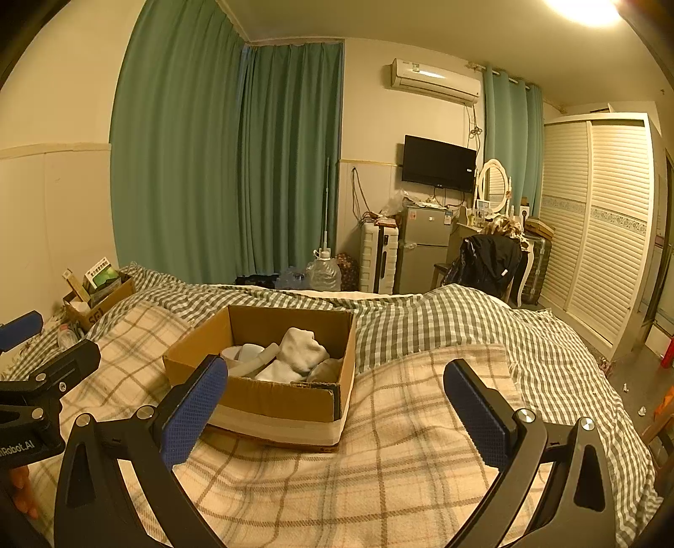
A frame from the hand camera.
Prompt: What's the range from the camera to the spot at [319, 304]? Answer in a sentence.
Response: It's about 2.1 feet away.

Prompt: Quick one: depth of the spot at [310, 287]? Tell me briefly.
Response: Maybe 6.1 feet.

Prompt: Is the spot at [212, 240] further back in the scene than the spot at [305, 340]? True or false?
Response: true

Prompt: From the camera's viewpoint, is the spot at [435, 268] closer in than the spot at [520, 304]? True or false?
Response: true

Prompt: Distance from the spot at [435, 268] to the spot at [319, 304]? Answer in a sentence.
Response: It's about 4.4 feet.

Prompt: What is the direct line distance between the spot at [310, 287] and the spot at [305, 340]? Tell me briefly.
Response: Around 4.9 feet.

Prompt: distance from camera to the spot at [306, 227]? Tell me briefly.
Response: 7.9 feet.

